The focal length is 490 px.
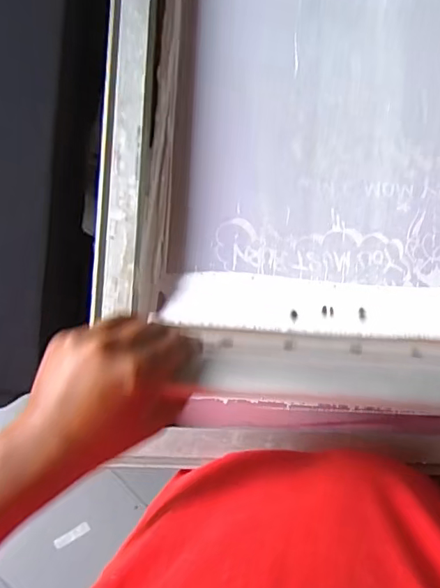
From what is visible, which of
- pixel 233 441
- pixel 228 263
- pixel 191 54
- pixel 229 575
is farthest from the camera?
pixel 191 54

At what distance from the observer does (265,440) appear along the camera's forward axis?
415 millimetres

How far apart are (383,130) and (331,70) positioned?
0.077 m

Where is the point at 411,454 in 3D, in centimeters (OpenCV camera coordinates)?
(16.7, 14.0, 39.0)

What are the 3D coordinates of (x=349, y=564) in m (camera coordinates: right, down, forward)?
(0.069, 0.147, 0.241)

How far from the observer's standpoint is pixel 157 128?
516mm

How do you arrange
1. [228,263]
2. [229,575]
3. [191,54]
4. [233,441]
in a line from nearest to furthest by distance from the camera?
[229,575] → [233,441] → [228,263] → [191,54]

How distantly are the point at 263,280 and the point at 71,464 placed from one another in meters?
0.233

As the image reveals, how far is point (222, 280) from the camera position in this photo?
473 millimetres

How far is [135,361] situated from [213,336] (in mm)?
93

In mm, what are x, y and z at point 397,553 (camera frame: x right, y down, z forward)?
(101, 148, 249)

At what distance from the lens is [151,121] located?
0.515 metres

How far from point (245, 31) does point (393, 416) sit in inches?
15.55

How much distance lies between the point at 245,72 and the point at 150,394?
340 millimetres

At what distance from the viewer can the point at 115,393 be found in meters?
0.309

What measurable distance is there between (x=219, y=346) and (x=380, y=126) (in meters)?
0.275

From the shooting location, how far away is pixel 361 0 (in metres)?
0.517

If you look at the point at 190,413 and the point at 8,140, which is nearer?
the point at 190,413

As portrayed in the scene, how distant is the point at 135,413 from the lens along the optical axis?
0.325 metres

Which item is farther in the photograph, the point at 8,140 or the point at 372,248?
the point at 8,140

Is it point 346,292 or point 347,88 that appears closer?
point 346,292

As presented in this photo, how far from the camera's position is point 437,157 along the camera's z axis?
47.0cm

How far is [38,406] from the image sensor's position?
1.079 ft
